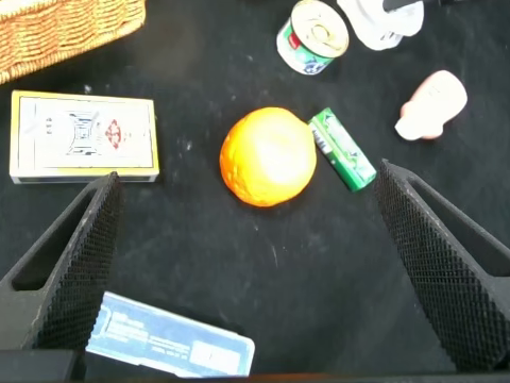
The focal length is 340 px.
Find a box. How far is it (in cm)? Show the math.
Pixel: (82, 136)
Endpoints: (11, 136), (155, 136)
Size in the image = 155 − 11 = 144 px
Real size ≈ 9.5 cm
Distance = focal length × real size / size in the image = 340 × 9.5 / 144 = 22.4 cm
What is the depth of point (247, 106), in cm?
31.4
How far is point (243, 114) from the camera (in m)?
0.311
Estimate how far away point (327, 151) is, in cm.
32.3
